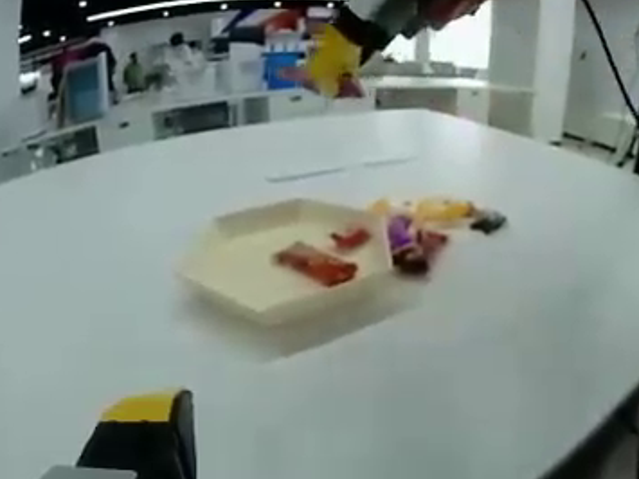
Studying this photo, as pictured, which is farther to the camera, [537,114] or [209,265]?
[537,114]

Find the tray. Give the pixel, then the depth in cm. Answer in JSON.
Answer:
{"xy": [317, 265], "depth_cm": 35.1}

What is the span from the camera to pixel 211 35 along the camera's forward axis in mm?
5527

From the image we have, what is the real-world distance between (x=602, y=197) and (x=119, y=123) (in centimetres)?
245.2

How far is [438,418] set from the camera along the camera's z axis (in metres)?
0.209

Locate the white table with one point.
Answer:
(56, 316)

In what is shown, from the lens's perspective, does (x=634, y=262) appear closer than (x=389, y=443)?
No

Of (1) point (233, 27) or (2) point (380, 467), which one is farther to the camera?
(1) point (233, 27)

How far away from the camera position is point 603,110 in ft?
11.730

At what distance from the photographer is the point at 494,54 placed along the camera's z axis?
154.70 inches

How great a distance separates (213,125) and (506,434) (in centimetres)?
336.4

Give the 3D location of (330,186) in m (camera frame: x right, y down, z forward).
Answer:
(0.016, -0.084, 0.601)

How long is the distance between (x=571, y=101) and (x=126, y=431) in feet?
17.905

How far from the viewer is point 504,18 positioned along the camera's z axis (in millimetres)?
3598

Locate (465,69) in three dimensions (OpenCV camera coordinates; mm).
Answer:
(1833, -2275, 4406)

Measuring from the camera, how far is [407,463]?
183mm

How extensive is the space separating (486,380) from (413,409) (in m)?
0.057

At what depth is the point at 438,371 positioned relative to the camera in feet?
0.803

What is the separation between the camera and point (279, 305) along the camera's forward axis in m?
0.280
